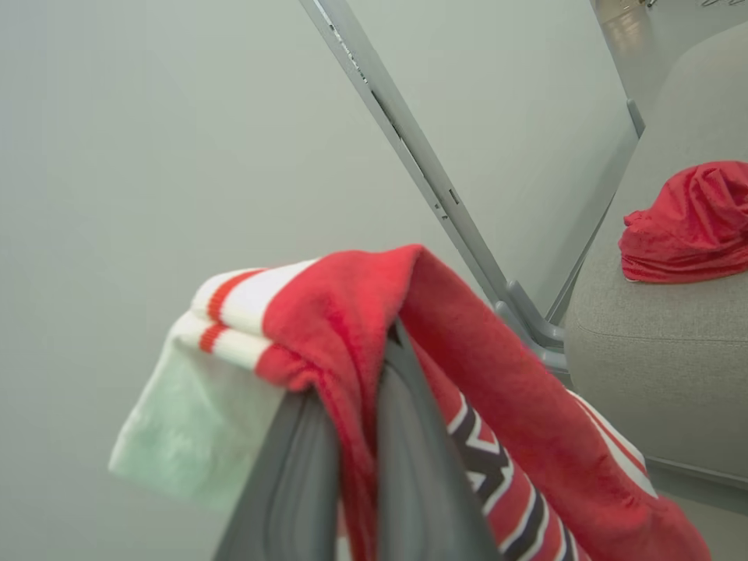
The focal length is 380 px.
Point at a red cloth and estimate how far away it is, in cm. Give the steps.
Pixel: (686, 242)
Endpoints: (686, 169), (708, 279)
Size in pixels = sqrt((708 - 686)**2 + (279 - 169)**2) = 112 px
True size ~ 13.1 cm
Distance from the camera = focal length * true size / size in pixels = 380 * 13.1 / 112 = 44.4 cm
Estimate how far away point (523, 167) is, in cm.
91.2
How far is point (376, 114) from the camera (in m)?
0.666
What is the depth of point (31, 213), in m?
0.383
